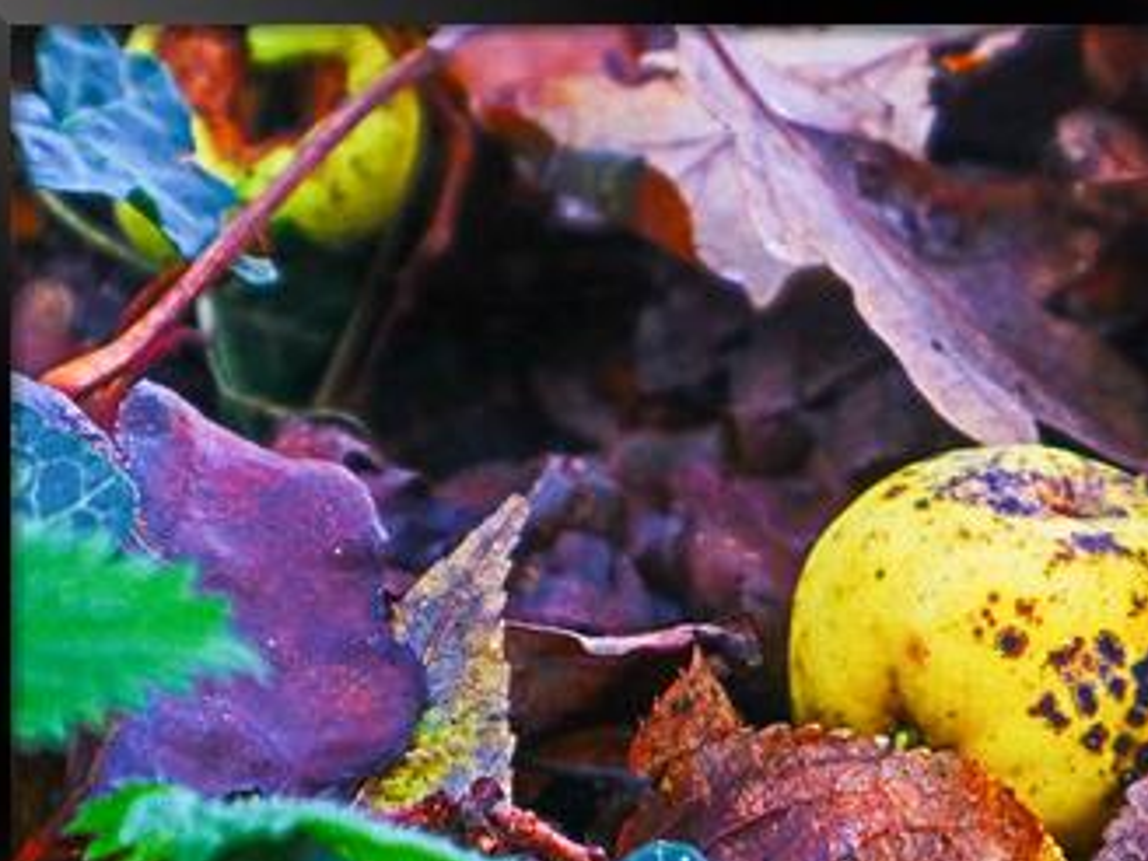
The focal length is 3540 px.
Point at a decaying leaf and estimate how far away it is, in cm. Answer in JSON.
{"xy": [918, 271], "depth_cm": 36.1}
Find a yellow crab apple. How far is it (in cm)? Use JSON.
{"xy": [1013, 621], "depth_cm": 30.9}
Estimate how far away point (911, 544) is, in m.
0.31
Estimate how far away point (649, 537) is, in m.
0.35
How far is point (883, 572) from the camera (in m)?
0.31
